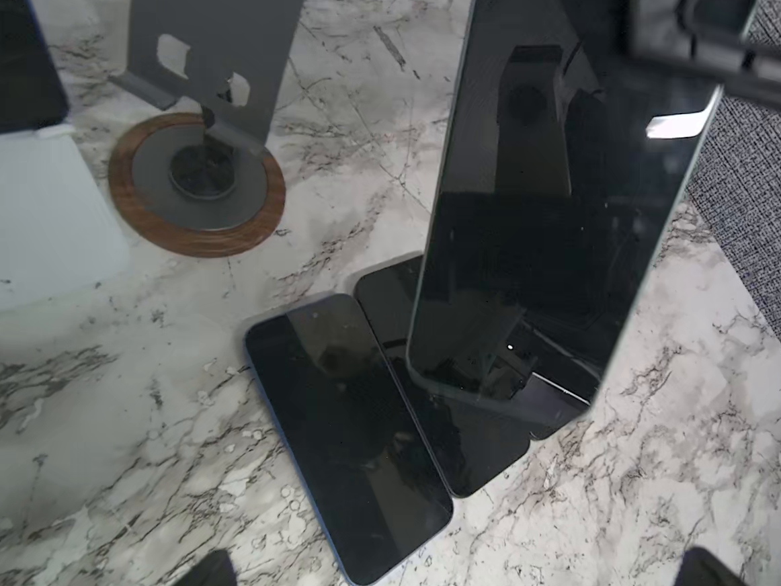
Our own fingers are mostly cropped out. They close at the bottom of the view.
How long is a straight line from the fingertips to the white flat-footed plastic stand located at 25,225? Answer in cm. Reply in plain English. The fingertips are 26.7 centimetres from the white flat-footed plastic stand.
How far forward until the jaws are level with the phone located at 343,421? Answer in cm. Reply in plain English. Close to 14.5 centimetres.
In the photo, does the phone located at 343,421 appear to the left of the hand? Yes
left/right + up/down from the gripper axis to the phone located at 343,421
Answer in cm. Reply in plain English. The in-plane displacement from the gripper axis to the phone located at 343,421 amounts to 6.1 centimetres left and 7.7 centimetres down.
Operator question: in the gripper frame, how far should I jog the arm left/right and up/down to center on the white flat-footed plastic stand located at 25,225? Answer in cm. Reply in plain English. The sideways and vertical offset from the gripper's axis to the white flat-footed plastic stand located at 25,225 is 21.1 centimetres left and 2.6 centimetres up.
